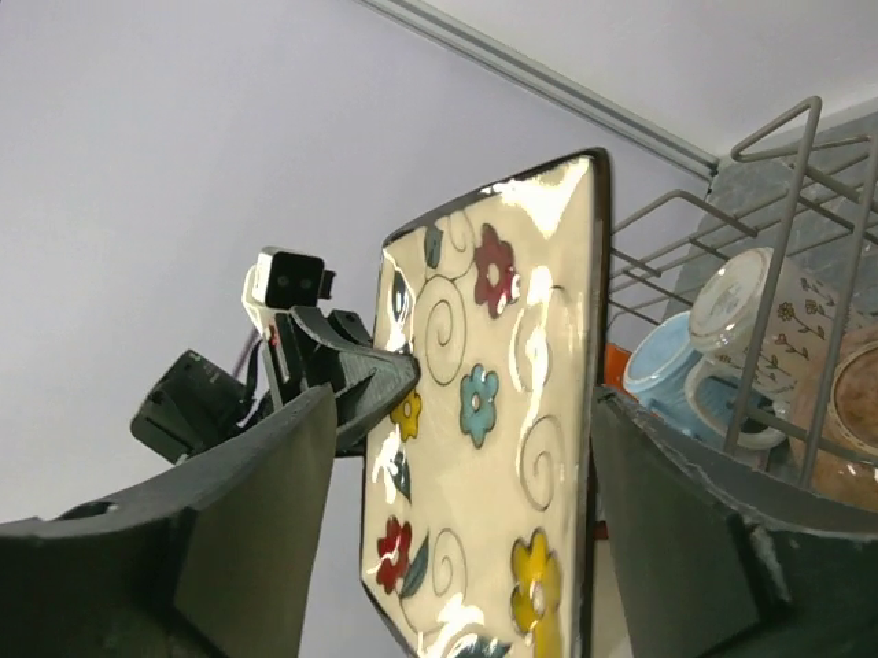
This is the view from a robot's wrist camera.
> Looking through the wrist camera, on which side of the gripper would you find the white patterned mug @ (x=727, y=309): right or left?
right
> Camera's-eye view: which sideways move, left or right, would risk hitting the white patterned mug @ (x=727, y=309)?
right
